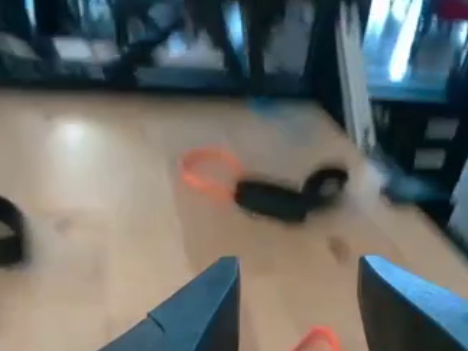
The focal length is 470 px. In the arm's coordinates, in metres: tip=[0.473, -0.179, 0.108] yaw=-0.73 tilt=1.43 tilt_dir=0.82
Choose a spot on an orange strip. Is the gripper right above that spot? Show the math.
Orange strip: pixel (321, 334)
Spot straight below the gripper: below the image
Offset right in the image: about 0.038 m
Offset up in the image: about 0.096 m
Image right, in the arm's axes = (cos(yaw), sin(yaw)) = (cos(-0.73), sin(-0.73)) = (0.745, -0.667)
Image up, in the arm's axes = (-sin(yaw), cos(yaw)) = (0.667, 0.745)
Move = offset right * image right + offset up * image up = 0.038 * (0.745, -0.667) + 0.096 * (0.667, 0.745) = (0.092, 0.046) m
New position = tip + move = (0.473, -0.179) + (0.092, 0.046) = (0.565, -0.133) m
Length of the move = sqrt(0.092^2 + 0.046^2) = 0.103 m
Lined up (within 0.02 m)? 0.103 >= 0.02, so no
